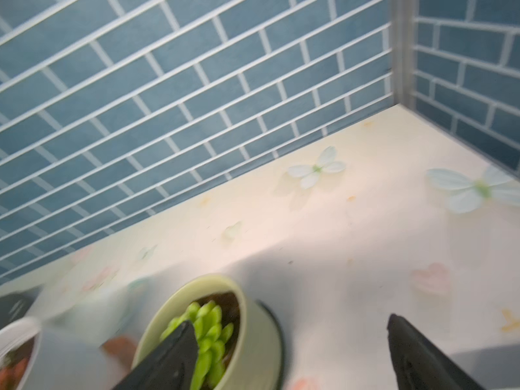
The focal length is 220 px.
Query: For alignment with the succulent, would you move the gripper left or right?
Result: left
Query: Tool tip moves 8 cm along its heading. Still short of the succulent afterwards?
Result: nope
